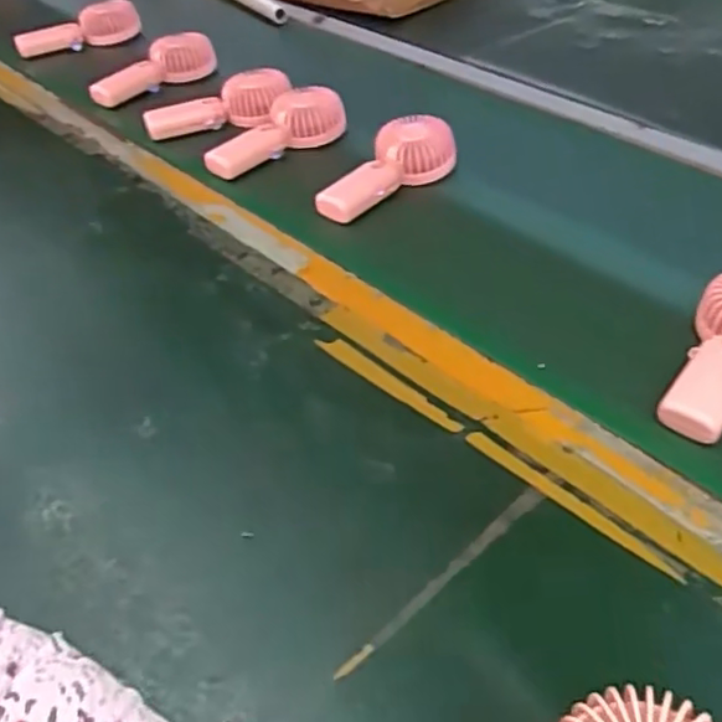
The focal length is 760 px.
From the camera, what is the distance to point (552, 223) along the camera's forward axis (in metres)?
0.766

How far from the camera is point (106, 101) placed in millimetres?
987

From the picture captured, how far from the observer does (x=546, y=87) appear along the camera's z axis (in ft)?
3.218

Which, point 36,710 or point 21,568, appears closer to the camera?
point 36,710

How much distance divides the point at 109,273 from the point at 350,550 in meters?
0.410

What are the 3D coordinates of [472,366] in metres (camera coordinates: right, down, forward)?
(0.090, 0.002, 0.605)

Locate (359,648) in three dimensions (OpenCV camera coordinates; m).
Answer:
(0.000, 0.163, 0.446)

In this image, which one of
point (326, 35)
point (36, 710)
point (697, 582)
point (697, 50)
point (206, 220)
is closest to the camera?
point (36, 710)

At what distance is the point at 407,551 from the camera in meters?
0.490

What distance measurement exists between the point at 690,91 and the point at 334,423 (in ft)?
2.516

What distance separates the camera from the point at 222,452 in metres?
0.558

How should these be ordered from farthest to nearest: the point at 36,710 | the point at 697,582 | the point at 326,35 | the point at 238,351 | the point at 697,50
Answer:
the point at 326,35
the point at 697,50
the point at 238,351
the point at 697,582
the point at 36,710

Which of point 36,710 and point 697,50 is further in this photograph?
point 697,50

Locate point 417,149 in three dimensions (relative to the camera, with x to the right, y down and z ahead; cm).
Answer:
(6.2, -23.4, 81.2)

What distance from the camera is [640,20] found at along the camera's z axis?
1.146 meters

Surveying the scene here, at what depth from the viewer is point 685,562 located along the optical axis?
1.536ft

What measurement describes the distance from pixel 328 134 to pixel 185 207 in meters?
0.201

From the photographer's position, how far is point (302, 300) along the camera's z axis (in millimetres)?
676

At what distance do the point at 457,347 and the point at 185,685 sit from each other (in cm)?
32.1

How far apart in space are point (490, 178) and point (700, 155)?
24.0cm

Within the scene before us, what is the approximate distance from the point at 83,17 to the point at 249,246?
0.640 m

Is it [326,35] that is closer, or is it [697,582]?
[697,582]

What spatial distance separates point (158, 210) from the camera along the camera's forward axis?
2.604 ft
